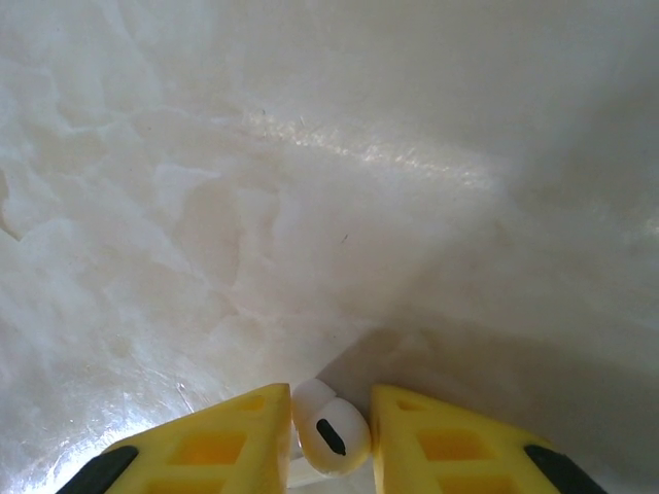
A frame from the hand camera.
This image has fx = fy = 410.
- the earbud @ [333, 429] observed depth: 3.5 in
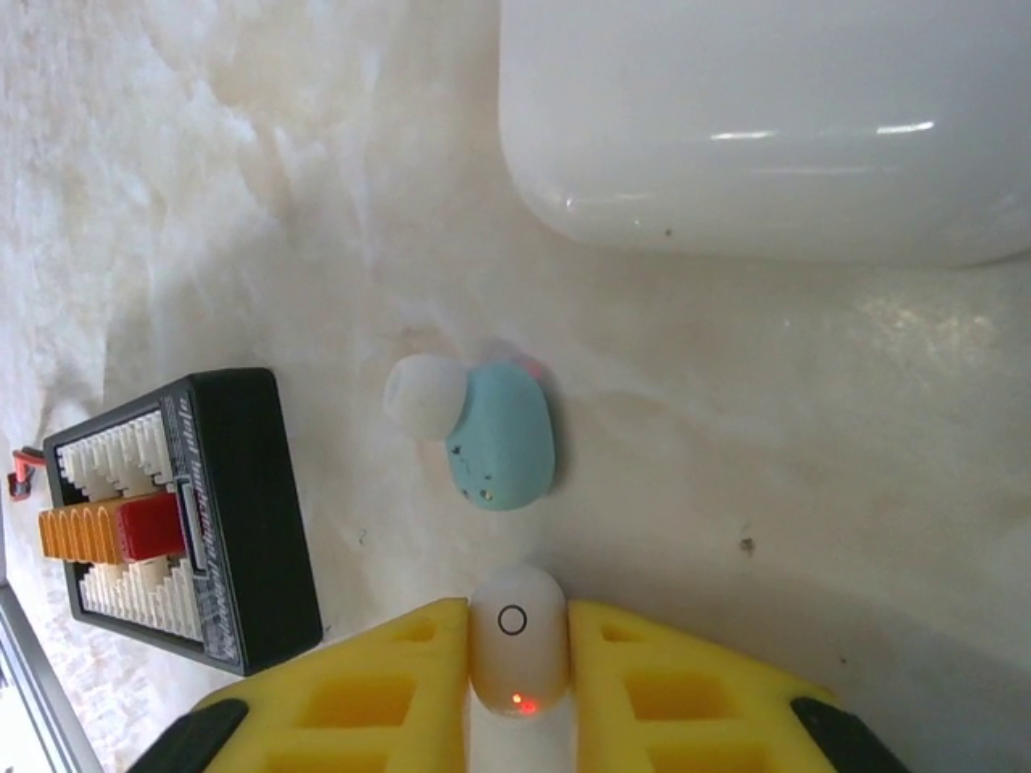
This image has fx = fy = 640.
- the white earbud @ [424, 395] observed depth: 3.3 in
